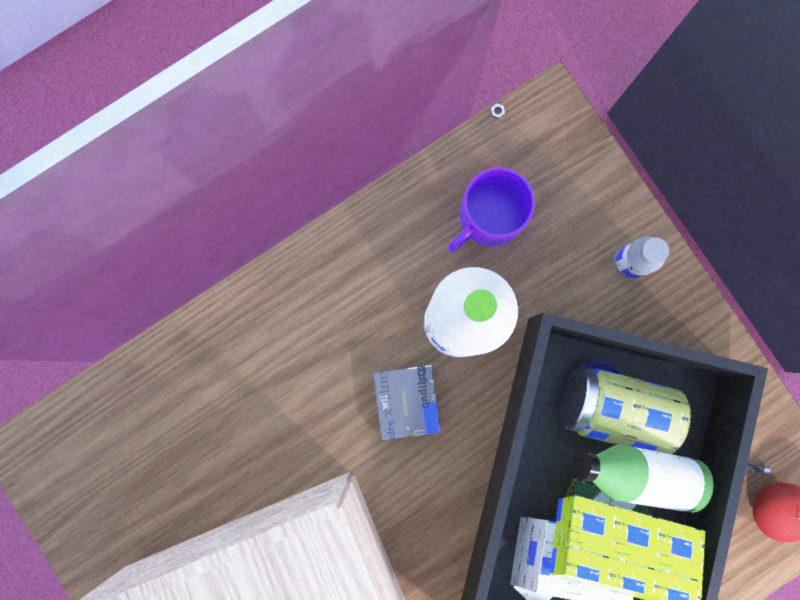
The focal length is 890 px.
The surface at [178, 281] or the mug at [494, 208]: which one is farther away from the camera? The surface at [178, 281]
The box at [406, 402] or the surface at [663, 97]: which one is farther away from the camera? The surface at [663, 97]
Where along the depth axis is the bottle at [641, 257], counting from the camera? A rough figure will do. 1036 mm
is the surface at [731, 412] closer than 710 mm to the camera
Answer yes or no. No
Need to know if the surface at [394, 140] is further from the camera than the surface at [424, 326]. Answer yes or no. Yes
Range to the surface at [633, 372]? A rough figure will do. 1124 mm
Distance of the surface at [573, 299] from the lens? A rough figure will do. 1134 mm
